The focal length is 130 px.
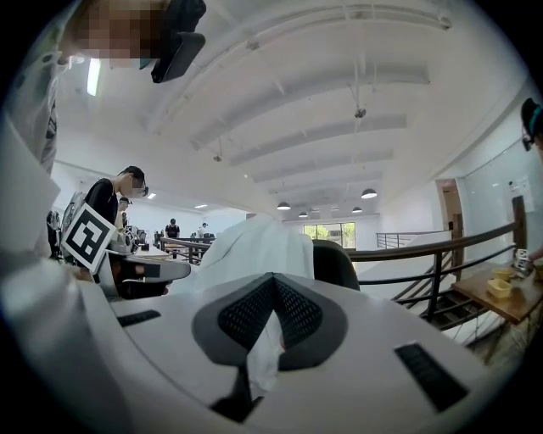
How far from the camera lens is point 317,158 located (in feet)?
13.706

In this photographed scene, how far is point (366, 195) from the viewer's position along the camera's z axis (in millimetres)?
3655

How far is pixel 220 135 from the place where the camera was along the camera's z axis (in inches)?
110.61

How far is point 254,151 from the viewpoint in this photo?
397.5cm

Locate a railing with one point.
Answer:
(440,253)

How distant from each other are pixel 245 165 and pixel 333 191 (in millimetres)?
4369

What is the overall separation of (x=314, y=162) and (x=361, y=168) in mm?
1867

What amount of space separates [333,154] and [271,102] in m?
2.691

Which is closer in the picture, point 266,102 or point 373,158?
point 266,102

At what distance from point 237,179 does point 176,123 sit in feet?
10.187

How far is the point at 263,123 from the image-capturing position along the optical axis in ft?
9.210

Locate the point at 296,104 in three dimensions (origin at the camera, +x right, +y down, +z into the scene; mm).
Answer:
(484, -2363, 2211)

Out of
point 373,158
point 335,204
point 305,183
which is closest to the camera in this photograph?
point 373,158

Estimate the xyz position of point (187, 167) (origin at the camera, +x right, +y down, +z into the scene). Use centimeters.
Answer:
(-277.2, -155.3, 355.2)

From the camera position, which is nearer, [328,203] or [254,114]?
[254,114]

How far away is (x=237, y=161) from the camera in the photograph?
4.322 meters

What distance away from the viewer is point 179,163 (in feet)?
10.853

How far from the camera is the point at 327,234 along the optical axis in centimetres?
767.2
